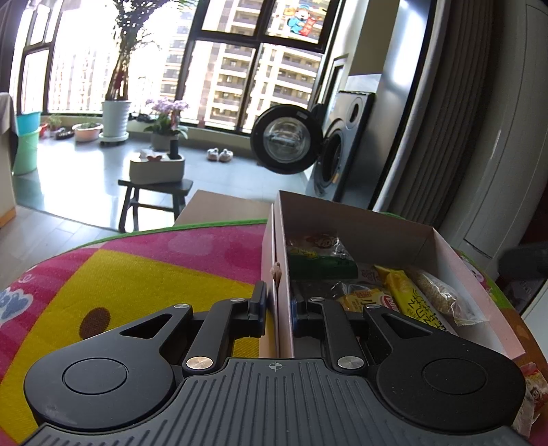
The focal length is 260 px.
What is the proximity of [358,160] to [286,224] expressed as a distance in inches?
41.55

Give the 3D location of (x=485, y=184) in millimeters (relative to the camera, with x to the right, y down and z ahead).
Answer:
(726, -143, 646)

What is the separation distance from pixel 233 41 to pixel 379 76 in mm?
1684

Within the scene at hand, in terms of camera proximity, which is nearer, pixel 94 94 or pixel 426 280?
pixel 426 280

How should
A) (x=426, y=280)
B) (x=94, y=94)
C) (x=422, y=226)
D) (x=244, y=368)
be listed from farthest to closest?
(x=94, y=94), (x=422, y=226), (x=426, y=280), (x=244, y=368)

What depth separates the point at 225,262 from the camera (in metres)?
0.235

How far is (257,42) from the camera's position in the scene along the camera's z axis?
2019 millimetres

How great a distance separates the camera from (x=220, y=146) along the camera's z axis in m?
2.481

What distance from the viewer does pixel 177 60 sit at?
2.062m

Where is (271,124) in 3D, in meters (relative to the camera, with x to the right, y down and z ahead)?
(-0.019, -0.699, 1.681)

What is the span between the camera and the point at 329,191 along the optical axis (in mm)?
1447

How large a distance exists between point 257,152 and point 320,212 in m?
1.579

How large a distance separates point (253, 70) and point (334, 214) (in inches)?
96.97

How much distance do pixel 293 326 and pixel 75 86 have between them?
3.497 meters

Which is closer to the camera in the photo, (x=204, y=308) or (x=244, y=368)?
(x=244, y=368)

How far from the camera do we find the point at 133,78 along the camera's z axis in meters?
2.003

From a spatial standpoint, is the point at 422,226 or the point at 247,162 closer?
the point at 422,226

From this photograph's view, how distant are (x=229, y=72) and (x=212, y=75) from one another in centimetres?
18.4

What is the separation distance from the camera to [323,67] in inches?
83.51

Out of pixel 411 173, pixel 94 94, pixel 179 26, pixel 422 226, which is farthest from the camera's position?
pixel 94 94

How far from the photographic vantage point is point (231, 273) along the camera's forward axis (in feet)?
0.733

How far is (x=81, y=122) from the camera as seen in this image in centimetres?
216.1

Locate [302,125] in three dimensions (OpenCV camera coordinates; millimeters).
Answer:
(200, -689, 1663)
